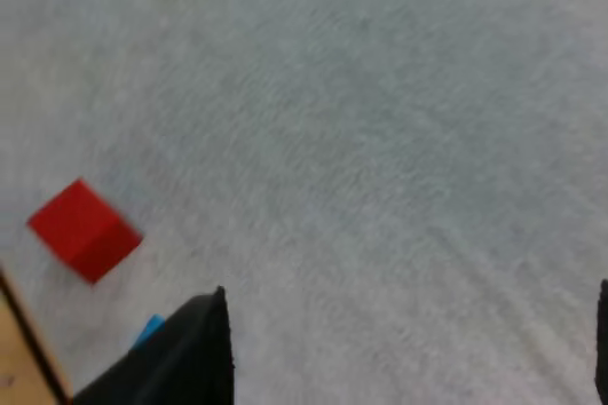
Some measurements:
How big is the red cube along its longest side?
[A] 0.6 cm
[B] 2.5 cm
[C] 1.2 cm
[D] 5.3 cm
[D] 5.3 cm
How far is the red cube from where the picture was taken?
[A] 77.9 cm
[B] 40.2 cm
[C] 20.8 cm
[B] 40.2 cm
